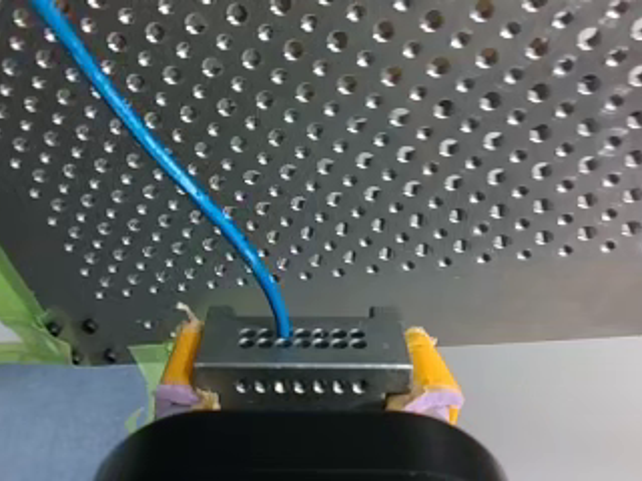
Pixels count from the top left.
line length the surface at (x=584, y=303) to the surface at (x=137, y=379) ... 40.5 centimeters
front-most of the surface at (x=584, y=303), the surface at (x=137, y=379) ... the surface at (x=584, y=303)
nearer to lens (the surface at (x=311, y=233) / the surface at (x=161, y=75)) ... the surface at (x=161, y=75)
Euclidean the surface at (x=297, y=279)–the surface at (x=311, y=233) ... 3.4 centimeters
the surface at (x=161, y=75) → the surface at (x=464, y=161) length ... 14.9 centimeters
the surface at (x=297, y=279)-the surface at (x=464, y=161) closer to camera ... the surface at (x=464, y=161)
